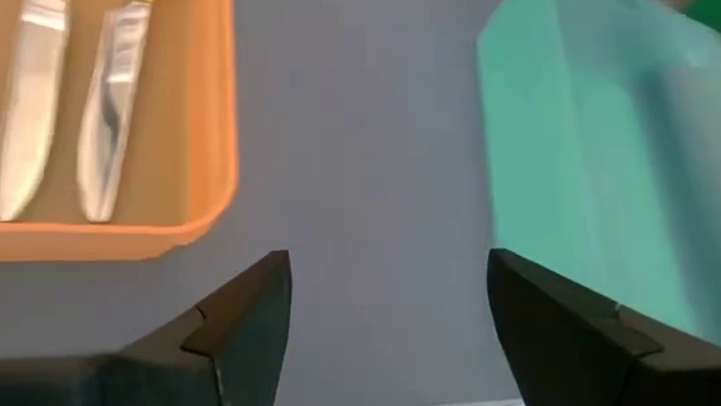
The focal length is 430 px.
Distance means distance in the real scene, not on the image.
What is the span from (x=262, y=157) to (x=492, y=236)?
14.0 centimetres

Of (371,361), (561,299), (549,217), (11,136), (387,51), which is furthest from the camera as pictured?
(387,51)

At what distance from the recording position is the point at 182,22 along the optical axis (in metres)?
0.210

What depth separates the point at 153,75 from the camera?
7.68 inches

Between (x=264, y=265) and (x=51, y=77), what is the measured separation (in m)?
0.145

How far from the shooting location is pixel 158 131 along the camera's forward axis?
188mm

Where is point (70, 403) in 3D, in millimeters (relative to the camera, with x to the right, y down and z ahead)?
(-24, 17, 35)

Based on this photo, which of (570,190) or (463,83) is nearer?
(570,190)

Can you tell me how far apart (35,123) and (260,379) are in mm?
150

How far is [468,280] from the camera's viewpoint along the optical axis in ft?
0.782

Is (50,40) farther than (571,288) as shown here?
Yes

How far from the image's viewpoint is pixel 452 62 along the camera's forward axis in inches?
11.53

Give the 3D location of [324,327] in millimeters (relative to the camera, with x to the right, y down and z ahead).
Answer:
(-16, 56, 194)

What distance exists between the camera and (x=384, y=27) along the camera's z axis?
10.83 inches

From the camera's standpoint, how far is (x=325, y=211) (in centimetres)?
21.4

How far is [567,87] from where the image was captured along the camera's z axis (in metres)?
0.231

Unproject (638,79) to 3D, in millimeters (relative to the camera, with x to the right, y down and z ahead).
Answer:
(230, -102, 366)

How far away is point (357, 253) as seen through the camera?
21.4 cm

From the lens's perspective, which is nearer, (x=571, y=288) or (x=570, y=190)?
(x=571, y=288)

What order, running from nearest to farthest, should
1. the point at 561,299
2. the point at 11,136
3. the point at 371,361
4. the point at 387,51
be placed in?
the point at 561,299, the point at 11,136, the point at 371,361, the point at 387,51

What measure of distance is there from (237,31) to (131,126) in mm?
79

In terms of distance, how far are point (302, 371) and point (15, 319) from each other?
0.108 meters

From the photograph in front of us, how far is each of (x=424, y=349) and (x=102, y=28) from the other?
0.694 ft
